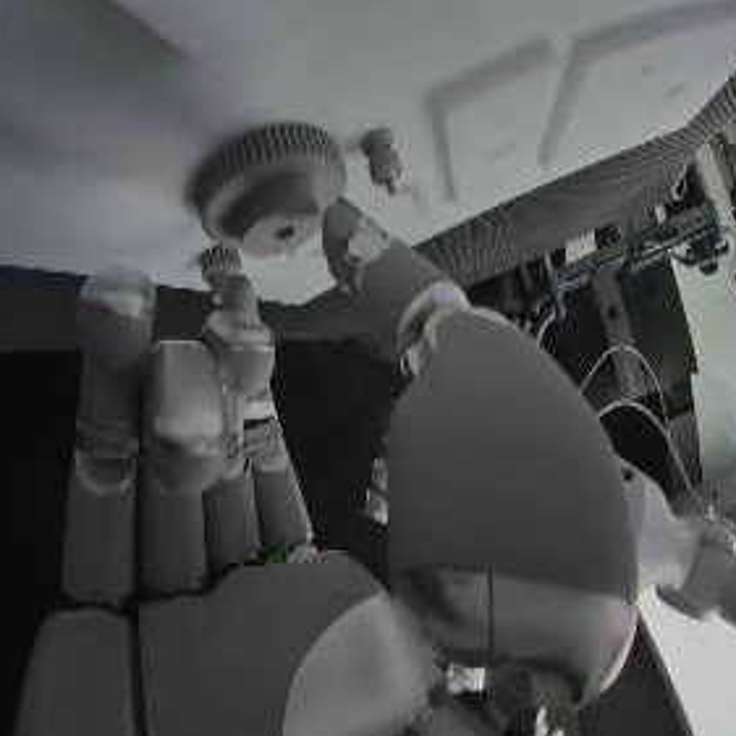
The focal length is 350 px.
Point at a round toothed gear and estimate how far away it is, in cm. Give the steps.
Pixel: (263, 195)
Opposite edges: (208, 230), (337, 145)
Size in the image = sqrt((337 - 208)^2 + (230 - 145)^2) = 154 px
Actual size ≈ 5.4 cm
Distance from the camera = focal length * actual size / size in the image = 350 * 5.4 / 154 = 12.3 cm
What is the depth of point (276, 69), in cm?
8.7
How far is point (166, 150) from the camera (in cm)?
10.2
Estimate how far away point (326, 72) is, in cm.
9.4
